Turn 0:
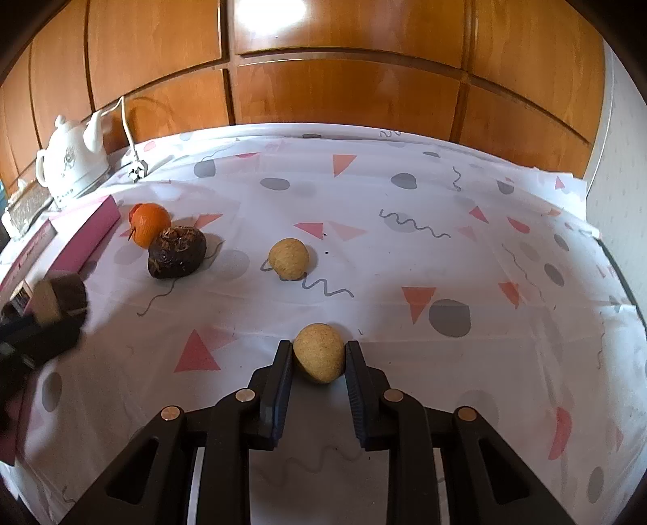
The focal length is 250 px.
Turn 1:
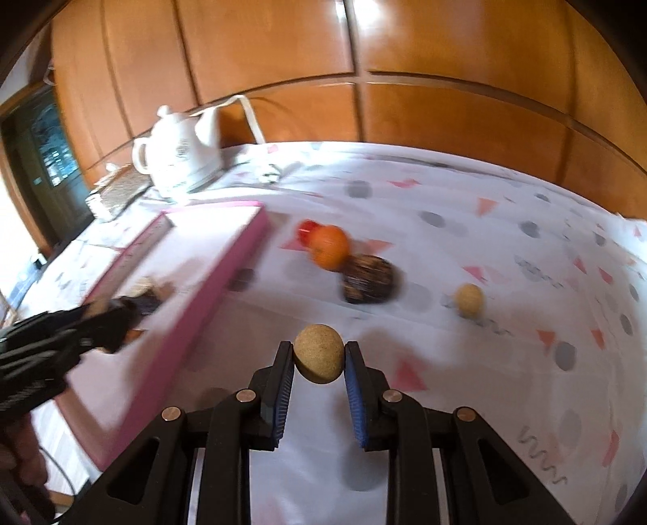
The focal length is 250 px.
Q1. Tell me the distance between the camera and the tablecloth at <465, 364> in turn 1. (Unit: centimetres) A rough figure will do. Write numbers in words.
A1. fifteen centimetres

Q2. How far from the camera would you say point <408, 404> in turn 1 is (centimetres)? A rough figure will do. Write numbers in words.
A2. seven centimetres

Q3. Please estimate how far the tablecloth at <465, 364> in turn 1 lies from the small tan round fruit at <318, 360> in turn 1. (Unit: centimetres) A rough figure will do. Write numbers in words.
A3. twelve centimetres

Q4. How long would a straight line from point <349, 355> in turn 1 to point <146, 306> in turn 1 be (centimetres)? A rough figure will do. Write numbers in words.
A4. twenty-one centimetres

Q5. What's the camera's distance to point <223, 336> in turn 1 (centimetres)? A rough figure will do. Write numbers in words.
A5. nineteen centimetres

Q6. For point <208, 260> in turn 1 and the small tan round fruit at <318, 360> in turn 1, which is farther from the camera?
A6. point <208, 260> in turn 1

